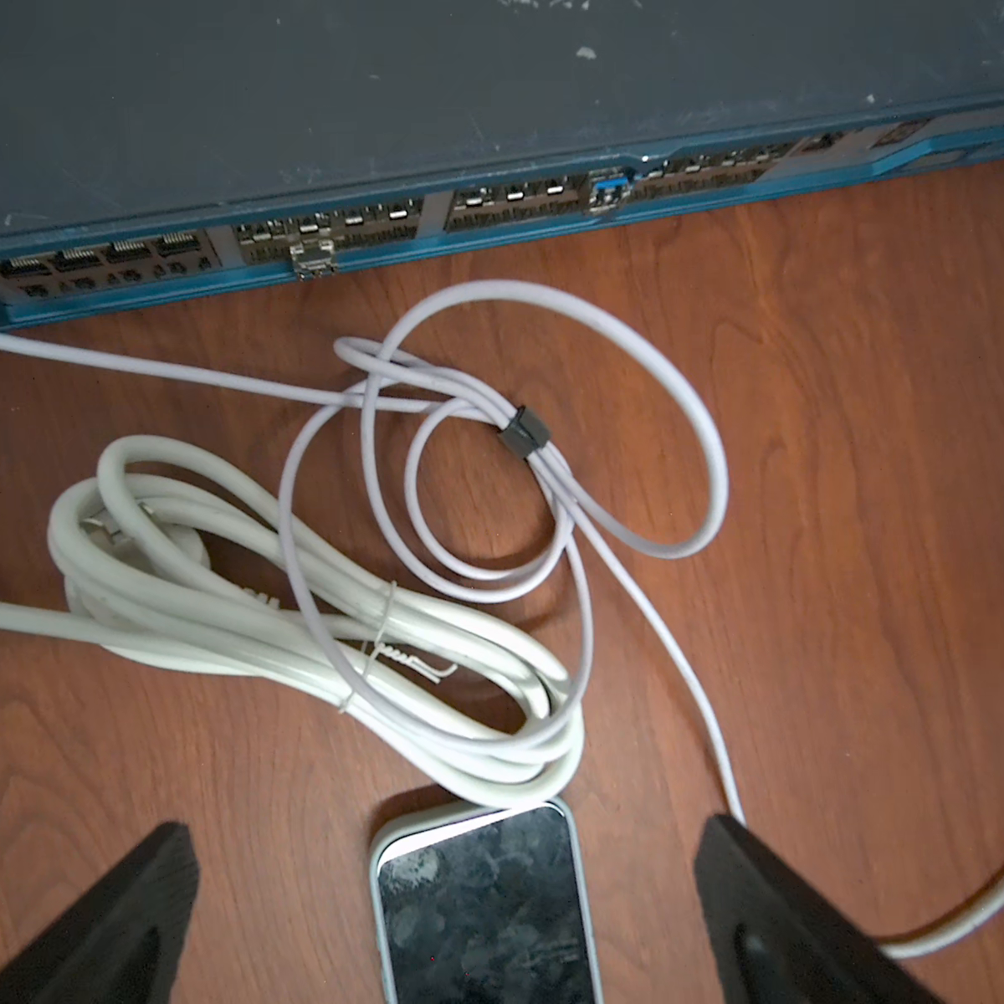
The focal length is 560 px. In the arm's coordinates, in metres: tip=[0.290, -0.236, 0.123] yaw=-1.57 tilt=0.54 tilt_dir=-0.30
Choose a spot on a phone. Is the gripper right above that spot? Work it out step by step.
Phone: at (484, 925)
Spot straight below the gripper: (407, 699)
Gap right in the image ≈ 0.029 m
Gap up in the image ≈ -0.082 m
Image right, in the arm's axes = (cos(yaw), sin(yaw)) = (cos(-1.57), sin(-1.57)) = (0.001, -1.000)
Image up, in the arm's axes = (-sin(yaw), cos(yaw)) = (1.000, 0.001)
Move = gap right × image right + gap up × image up = 0.029 × (0.001, -1.000) + (-0.082) × (1.000, 0.001) = (-0.082, -0.029) m
Target = tip + move = (0.290, -0.236) + (-0.082, -0.029) = (0.208, -0.265) m
Distance to move = √((-0.082)² + (-0.029)²) = 0.087 m
Lined up (within 0.02 m)? 0.087 ≥ 0.02, so no
